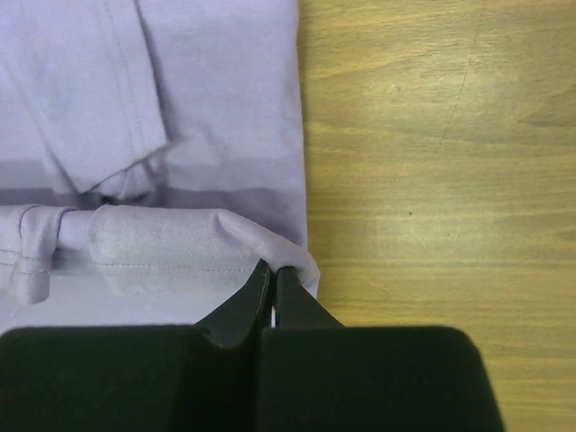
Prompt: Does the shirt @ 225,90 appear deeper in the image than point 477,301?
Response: Nope

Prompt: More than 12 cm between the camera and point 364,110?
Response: Yep

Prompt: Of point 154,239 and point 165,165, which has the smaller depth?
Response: Point 154,239 is nearer the lens.

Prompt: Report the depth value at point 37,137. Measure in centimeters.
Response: It's roughly 17.9 cm from the lens.

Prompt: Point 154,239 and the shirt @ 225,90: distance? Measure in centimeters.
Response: Around 7.6 cm.

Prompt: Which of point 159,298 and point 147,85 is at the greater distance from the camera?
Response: Looks like point 159,298.

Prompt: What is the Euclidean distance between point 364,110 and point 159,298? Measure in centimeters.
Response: Somewhere around 14.5 cm.

